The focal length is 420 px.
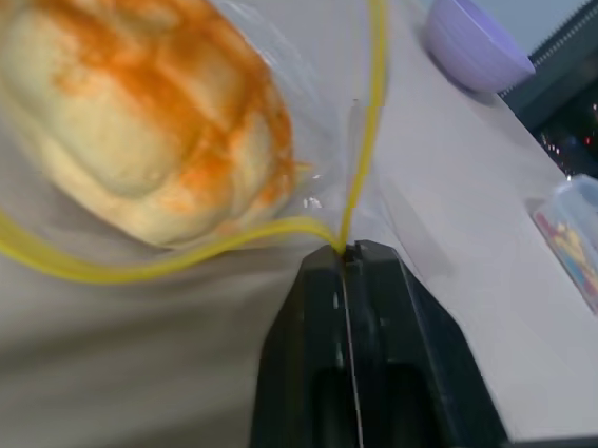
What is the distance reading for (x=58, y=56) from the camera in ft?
0.275

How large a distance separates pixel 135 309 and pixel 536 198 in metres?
0.341

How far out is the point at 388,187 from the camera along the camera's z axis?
20.5 centimetres

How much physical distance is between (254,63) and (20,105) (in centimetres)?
5.8

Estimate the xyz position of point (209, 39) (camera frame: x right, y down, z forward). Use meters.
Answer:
(-0.023, -0.047, 0.106)

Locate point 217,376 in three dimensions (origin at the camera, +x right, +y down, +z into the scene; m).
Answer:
(-0.020, 0.038, 0.103)

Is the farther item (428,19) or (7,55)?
(428,19)

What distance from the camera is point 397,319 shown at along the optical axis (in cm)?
6.9

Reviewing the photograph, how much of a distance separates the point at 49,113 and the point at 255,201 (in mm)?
53

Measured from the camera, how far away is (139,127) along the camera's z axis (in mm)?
87

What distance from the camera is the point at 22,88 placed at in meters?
0.087

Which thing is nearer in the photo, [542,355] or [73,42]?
[73,42]

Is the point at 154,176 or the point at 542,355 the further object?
the point at 542,355

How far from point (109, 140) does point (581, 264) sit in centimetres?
31.0

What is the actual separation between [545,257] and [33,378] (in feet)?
0.960

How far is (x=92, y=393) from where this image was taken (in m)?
0.086

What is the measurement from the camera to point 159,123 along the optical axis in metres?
0.089

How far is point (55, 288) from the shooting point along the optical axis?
0.308 ft

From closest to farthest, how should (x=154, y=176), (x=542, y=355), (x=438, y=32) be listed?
(x=154, y=176), (x=542, y=355), (x=438, y=32)

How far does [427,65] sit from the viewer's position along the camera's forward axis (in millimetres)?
382

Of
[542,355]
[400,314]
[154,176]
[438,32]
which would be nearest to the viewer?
[400,314]

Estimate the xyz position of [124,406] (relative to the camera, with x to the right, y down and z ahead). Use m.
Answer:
(-0.037, 0.039, 0.088)

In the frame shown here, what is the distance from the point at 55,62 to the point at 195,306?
6.4 cm
